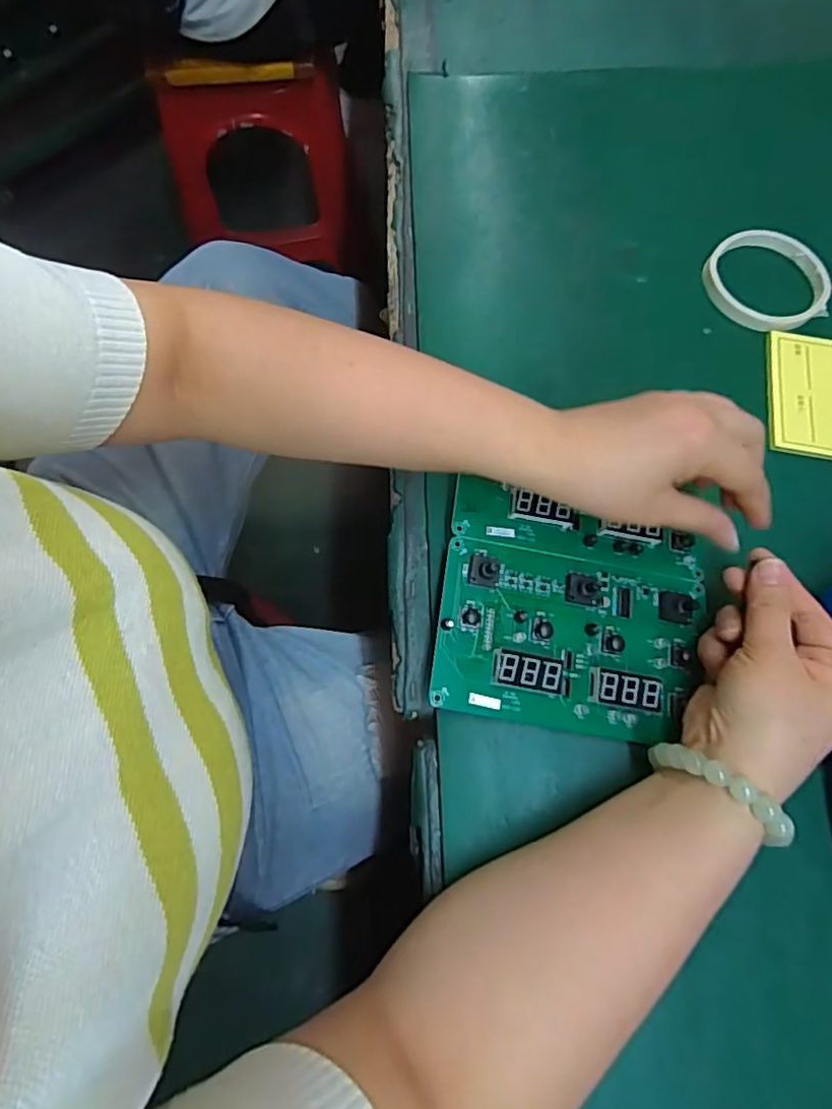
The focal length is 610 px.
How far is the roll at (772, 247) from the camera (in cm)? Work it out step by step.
Endpoints: (701, 279), (831, 280)
True span ≈ 10.2 cm
Apparent span = sqrt((831 - 701)^2 + (280 - 279)^2) = 130 px
Depth = focal length * true span / apparent span = 610 * 10.2 / 130 = 47.9 cm
